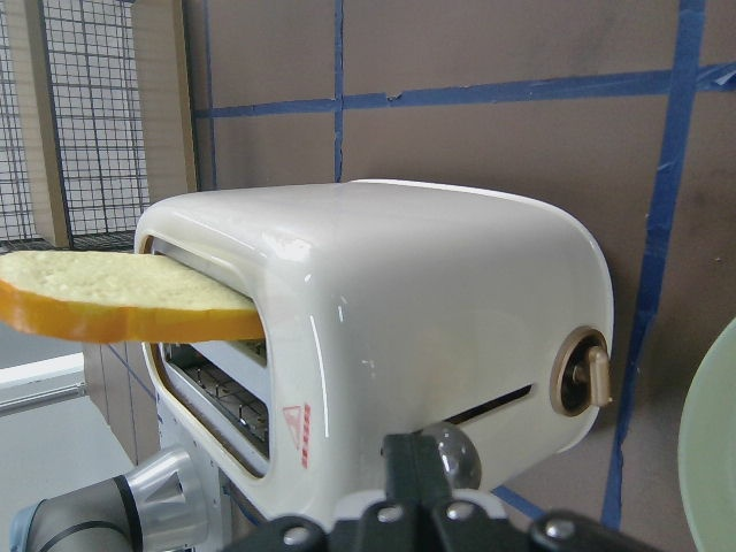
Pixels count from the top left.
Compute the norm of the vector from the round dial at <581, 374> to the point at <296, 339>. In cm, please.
They're about 12.3cm apart.
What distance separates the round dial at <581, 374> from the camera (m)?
Roughly 0.221m from the viewpoint.
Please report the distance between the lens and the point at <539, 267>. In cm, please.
Depth: 21.8cm.
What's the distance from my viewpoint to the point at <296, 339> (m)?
Somewhere near 0.174m.
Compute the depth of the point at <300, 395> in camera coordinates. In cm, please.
Close to 17.6cm.
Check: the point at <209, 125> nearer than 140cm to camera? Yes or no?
Yes
